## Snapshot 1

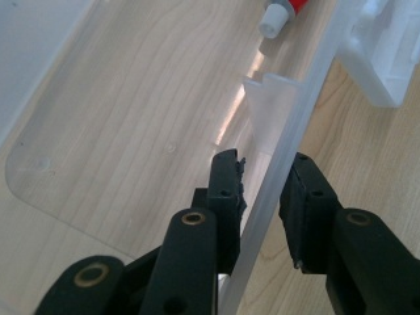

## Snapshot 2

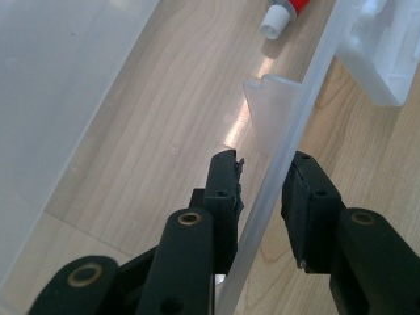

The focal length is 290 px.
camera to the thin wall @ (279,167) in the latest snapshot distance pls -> 8.4 cm
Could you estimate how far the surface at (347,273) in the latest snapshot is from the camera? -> 6.6 cm
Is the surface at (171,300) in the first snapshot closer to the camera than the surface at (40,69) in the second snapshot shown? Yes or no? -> yes
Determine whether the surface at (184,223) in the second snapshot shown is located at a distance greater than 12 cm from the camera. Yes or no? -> no
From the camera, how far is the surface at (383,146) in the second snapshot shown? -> 16.1 cm
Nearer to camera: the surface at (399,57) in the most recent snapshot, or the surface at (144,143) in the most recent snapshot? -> the surface at (399,57) in the most recent snapshot
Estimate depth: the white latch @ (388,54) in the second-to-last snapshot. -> 11.5 cm
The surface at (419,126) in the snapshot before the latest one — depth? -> 16.1 cm
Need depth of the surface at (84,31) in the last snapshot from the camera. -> 22.7 cm
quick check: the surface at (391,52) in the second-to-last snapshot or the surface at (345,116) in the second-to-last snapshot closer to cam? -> the surface at (391,52) in the second-to-last snapshot
